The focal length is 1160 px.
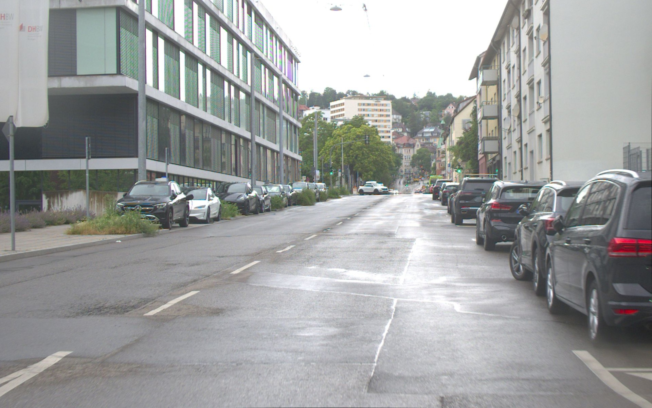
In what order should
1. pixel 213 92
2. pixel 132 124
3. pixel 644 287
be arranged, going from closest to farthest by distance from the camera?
1. pixel 644 287
2. pixel 132 124
3. pixel 213 92

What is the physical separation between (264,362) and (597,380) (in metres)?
2.83

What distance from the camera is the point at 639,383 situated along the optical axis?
9004mm

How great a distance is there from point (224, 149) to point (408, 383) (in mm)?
68147

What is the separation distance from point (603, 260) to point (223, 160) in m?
66.7

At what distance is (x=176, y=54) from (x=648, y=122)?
24860 millimetres

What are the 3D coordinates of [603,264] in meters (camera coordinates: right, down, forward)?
(2.52, 0.58, 10.47)

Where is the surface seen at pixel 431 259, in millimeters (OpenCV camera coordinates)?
(2123, 1175, 23054)

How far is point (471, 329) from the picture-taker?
12.3 metres

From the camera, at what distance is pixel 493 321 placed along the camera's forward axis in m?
13.1

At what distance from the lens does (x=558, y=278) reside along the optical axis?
13514 mm

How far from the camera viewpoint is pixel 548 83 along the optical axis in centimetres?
6064

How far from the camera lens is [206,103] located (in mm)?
70338

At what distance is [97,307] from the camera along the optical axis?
14.8 m

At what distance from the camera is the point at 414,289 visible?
1683cm

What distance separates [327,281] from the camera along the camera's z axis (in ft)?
59.2

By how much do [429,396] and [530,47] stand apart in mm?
63330

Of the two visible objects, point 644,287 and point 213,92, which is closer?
point 644,287

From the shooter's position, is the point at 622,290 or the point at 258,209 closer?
the point at 622,290

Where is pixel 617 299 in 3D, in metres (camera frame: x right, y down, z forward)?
(2.56, 0.86, 10.14)

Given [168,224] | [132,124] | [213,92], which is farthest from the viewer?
[213,92]

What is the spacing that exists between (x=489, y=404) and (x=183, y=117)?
2245 inches

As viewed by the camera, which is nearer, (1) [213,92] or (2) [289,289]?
(2) [289,289]
